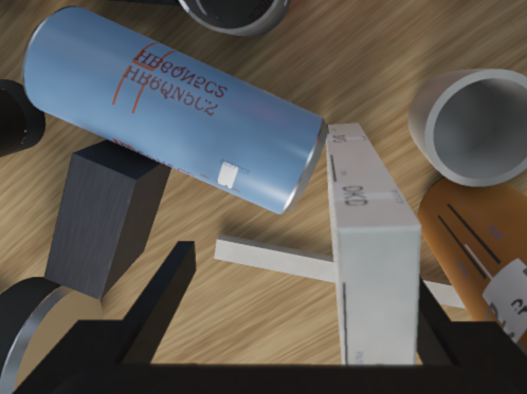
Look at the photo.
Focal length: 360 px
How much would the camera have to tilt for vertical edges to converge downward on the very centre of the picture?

23°

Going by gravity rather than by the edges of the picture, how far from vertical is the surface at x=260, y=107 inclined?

34°

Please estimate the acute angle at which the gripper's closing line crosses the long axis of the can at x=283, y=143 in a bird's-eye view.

24°

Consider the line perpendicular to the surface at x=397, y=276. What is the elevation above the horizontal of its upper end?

90°

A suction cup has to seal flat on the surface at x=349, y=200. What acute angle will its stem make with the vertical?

90°

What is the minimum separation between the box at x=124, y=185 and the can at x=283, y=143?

0.004 m

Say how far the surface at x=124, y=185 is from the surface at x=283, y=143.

0.076 m

